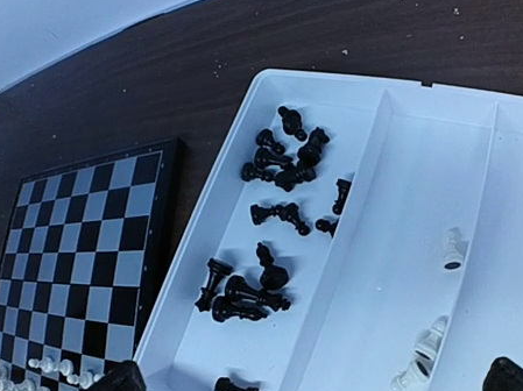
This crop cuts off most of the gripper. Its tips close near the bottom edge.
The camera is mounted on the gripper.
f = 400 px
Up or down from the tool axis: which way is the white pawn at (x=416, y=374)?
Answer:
down
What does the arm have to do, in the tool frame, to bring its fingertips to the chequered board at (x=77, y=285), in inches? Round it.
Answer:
9 left, then 5 down, then 7 forward
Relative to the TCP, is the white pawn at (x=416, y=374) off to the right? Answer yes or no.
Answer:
Yes.
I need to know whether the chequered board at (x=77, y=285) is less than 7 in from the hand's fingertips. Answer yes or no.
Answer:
No.
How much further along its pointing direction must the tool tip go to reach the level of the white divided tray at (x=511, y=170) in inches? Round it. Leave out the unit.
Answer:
7
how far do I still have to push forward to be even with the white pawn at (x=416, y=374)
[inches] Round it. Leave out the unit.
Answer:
3
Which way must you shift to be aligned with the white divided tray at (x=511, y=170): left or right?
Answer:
right
